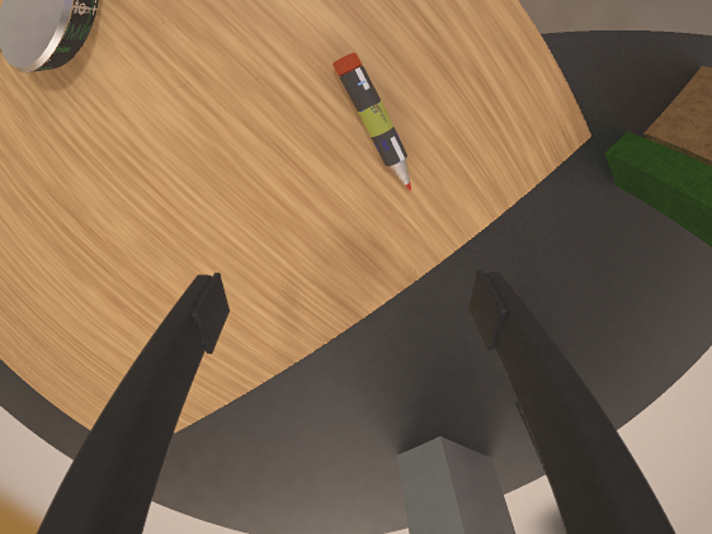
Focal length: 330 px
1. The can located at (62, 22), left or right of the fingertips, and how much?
left: 16.7 cm
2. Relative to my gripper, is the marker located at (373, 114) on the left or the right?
right
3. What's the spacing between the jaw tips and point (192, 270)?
18.8 cm
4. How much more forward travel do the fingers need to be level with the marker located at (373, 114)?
11.2 cm
